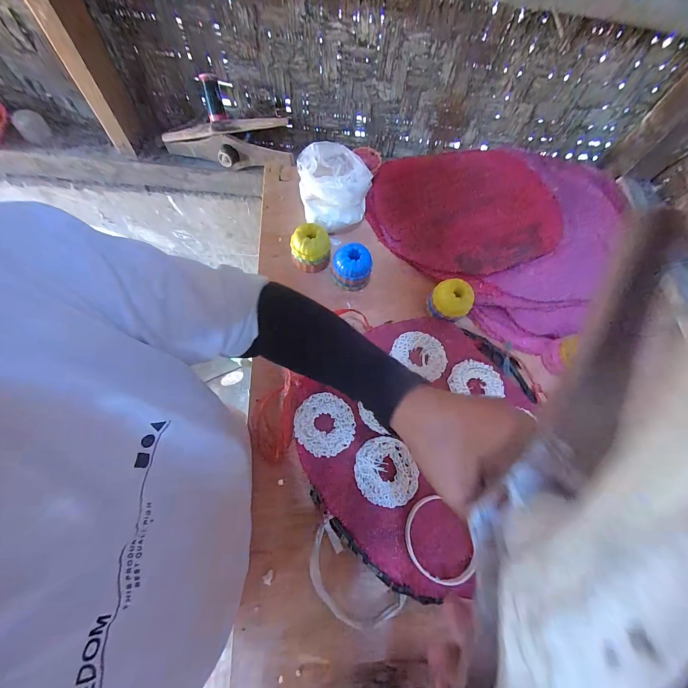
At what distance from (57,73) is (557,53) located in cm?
103.7

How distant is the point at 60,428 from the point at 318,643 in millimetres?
348

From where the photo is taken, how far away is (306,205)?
49.6 centimetres

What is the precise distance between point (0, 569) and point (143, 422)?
9.2 cm

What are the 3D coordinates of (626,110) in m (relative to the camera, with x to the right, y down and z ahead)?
(0.637, -0.527, 0.669)

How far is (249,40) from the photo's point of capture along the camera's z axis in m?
0.592

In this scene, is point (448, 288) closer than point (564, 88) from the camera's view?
Yes

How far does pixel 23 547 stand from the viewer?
5.92 inches

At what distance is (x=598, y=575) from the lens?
10.0 centimetres

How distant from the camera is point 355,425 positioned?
15.50 inches

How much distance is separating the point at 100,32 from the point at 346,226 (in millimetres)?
640

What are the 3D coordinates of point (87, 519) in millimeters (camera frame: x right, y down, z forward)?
(-155, 106, 178)

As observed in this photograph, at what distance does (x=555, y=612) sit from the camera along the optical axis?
10.4cm

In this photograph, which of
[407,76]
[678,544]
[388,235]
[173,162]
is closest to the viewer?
[678,544]

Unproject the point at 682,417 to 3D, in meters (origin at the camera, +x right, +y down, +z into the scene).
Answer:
(0.109, 0.023, 0.095)

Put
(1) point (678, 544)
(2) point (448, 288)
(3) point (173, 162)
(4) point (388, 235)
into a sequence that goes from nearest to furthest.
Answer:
(1) point (678, 544), (2) point (448, 288), (4) point (388, 235), (3) point (173, 162)

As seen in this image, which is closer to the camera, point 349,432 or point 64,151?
point 349,432

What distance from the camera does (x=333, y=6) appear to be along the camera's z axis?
1.803ft

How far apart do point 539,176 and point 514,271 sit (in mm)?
258

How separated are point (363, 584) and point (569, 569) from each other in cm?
32.0

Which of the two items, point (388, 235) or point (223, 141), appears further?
point (223, 141)

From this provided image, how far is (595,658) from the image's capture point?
10.1 cm

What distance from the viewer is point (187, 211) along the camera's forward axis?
31.42 inches
